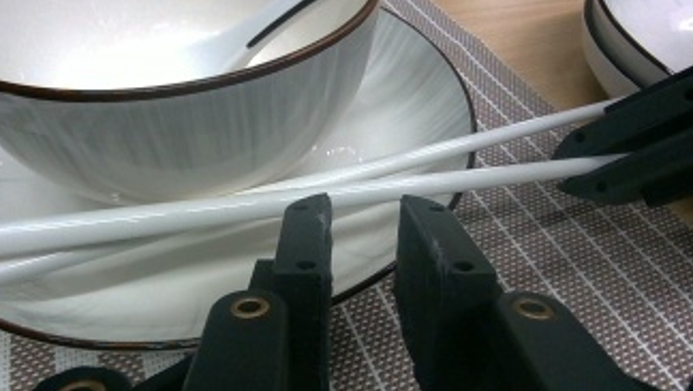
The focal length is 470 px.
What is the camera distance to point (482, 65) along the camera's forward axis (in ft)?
0.77

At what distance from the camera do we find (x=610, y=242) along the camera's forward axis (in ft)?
0.53

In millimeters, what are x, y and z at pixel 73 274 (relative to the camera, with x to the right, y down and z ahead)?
(-74, 21, 121)

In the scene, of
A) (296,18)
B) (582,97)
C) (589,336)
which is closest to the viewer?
(589,336)

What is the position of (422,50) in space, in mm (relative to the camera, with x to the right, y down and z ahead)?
(29, -56, 183)

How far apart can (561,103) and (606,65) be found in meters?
0.03

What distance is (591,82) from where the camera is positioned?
22.9 centimetres

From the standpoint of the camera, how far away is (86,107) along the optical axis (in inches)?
3.30

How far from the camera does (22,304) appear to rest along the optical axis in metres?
0.10

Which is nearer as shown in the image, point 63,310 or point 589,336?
point 589,336

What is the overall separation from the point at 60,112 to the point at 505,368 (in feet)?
0.29

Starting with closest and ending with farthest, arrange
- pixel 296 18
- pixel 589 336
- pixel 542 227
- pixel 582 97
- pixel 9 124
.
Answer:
pixel 589 336 < pixel 9 124 < pixel 296 18 < pixel 542 227 < pixel 582 97

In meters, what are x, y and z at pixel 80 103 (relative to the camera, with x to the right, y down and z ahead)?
(-0.049, -0.017, 0.083)

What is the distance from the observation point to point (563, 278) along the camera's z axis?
5.96 inches

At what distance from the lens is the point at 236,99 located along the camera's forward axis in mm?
92

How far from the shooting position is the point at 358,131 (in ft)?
0.59

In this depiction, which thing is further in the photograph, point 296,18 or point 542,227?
point 542,227

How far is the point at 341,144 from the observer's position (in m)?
0.18

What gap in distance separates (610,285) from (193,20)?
0.544 ft

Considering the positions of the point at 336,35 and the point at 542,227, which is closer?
the point at 336,35

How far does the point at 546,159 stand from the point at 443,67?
5.7 cm

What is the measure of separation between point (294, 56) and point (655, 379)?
0.13 metres

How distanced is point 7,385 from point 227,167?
85 millimetres
